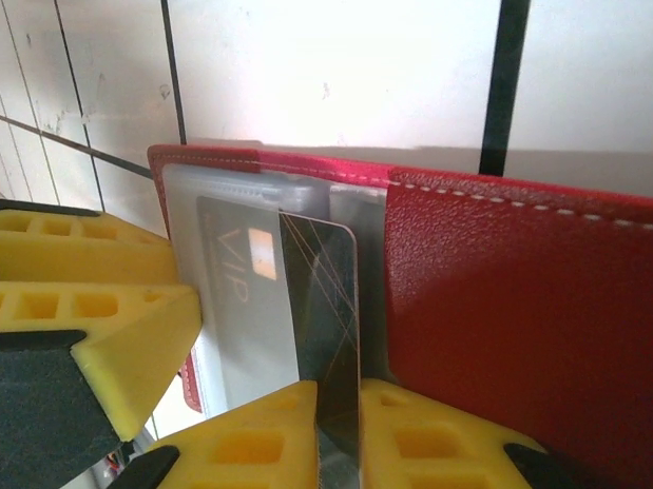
distance camera to the red cover near (520, 308)	5.9 cm.
distance camera to the dark credit card near (322, 293)	8.3 cm.
distance camera to the point at (428, 13)	6.3 cm.
distance camera to the point at (274, 350)	10.1 cm.
distance camera to the point at (52, 334)	9.0 cm.
distance camera to the point at (467, 157)	6.5 cm.
